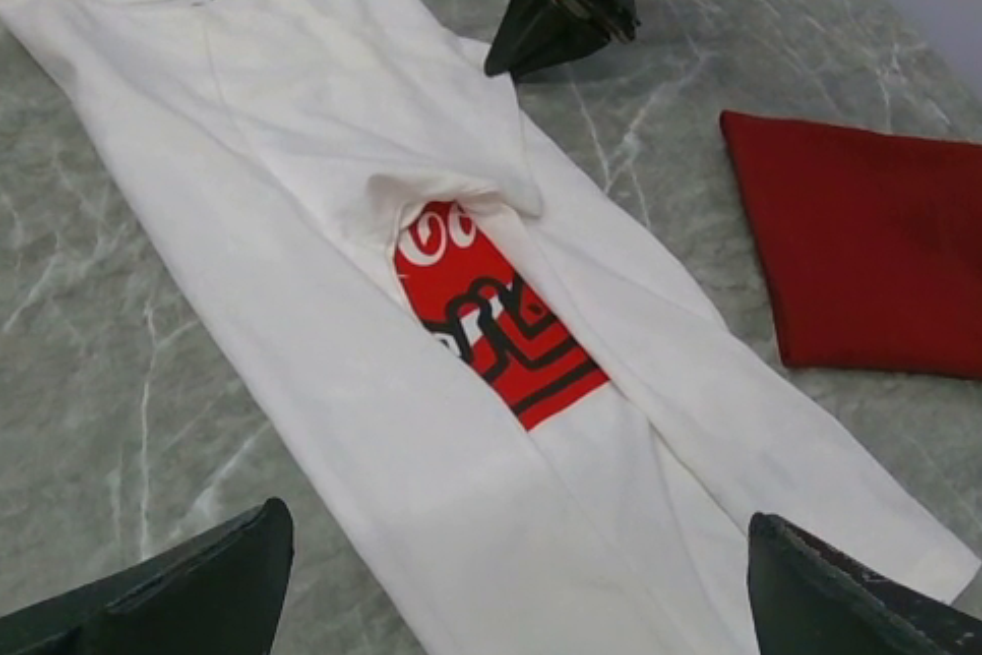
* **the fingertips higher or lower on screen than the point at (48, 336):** lower
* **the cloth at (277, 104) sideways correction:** left 0.171 m
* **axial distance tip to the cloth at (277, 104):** 0.396 m
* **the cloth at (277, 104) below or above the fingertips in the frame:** above
